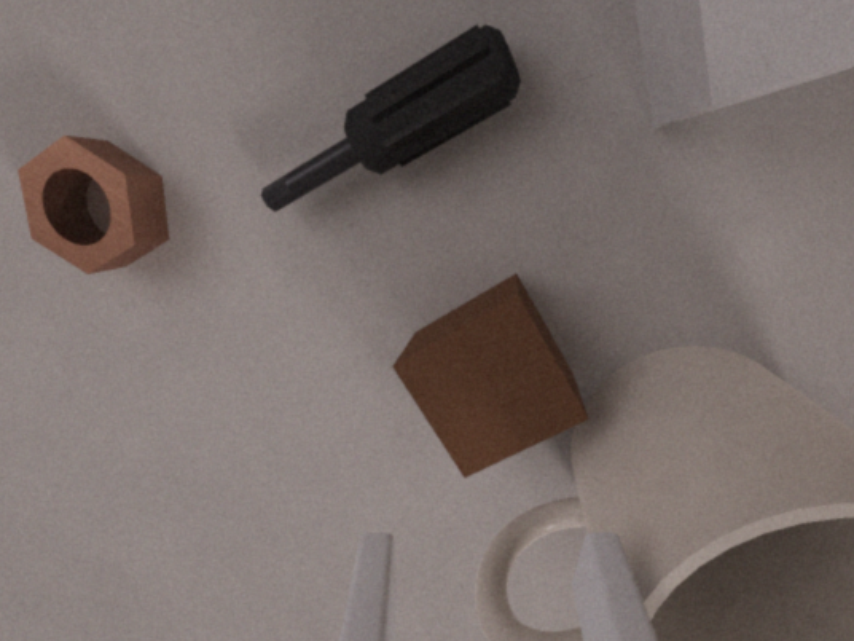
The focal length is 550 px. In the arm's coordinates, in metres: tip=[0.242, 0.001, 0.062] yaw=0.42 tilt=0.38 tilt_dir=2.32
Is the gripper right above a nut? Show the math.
Nut: pixel (70, 214)
Where the gripper would land: (493, 450)
Gap right in the picture ~ -0.152 m
Gap up in the picture ~ 0.068 m
Picture right, in the arm's axes = (cos(yaw), sin(yaw)) = (cos(0.42), sin(0.42)) = (0.913, 0.408)
Picture up, in the arm's axes = (-sin(yaw), cos(yaw)) = (-0.408, 0.913)
Move = gap right * picture right + gap up * picture up = -0.152 * (0.913, 0.408) + 0.068 * (-0.408, 0.913) = (-0.167, 0.000) m
Goal = tip + move = (0.242, 0.001) + (-0.167, 0.000) = (0.075, 0.001) m
Length of the move = sqrt((-0.167)**2 + 0.000**2) = 0.167 m
Lined up (within 0.02 m)? 0.167 >= 0.02, so no
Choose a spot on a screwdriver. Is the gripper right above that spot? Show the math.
Screwdriver: pixel (413, 112)
Where the gripper would land: (493, 450)
Gap right in the picture ~ -0.026 m
Gap up in the picture ~ 0.096 m
Picture right, in the arm's axes = (cos(yaw), sin(yaw)) = (cos(0.42), sin(0.42)) = (0.913, 0.408)
Picture up, in the arm's axes = (-sin(yaw), cos(yaw)) = (-0.408, 0.913)
Move = gap right * picture right + gap up * picture up = -0.026 * (0.913, 0.408) + 0.096 * (-0.408, 0.913) = (-0.063, 0.077) m
Goal = tip + move = (0.242, 0.001) + (-0.063, 0.077) = (0.179, 0.078) m
Length of the move = sqrt((-0.063)**2 + 0.077**2) = 0.099 m
Lined up (within 0.02 m)? 0.099 >= 0.02, so no
